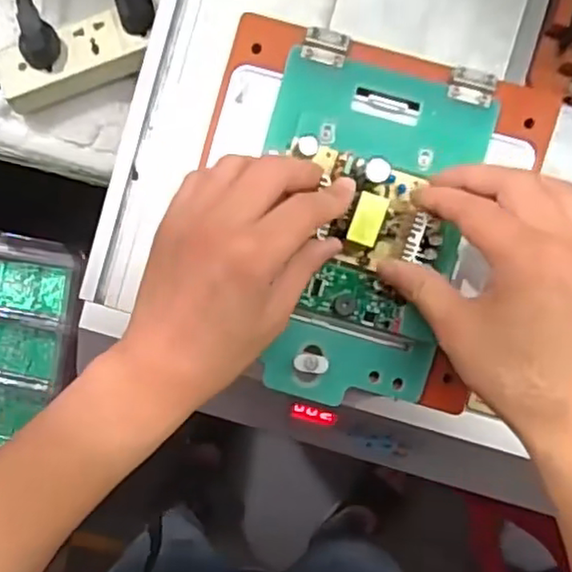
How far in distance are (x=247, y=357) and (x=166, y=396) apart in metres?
0.047

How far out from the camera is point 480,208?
345 millimetres

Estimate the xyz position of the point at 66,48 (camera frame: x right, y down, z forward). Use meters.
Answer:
(-0.200, -0.208, 0.577)

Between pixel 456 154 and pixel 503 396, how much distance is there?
0.510 ft

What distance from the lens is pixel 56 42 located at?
1.860 feet

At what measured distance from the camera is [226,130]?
0.407m

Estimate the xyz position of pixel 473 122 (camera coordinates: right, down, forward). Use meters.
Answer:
(0.106, -0.092, 0.415)

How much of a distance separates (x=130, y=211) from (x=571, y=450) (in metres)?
0.317

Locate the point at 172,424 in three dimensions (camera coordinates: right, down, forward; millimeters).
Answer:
(-61, 75, 327)

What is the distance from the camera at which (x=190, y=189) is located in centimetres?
34.4

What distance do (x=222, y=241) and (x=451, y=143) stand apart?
0.177 metres

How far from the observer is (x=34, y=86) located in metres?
0.574

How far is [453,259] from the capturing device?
401 mm

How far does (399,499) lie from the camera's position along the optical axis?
134.5cm

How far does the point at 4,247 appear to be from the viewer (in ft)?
2.592

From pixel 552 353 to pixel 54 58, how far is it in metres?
0.479

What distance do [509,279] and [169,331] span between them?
167 mm

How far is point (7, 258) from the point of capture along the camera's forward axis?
79.5cm
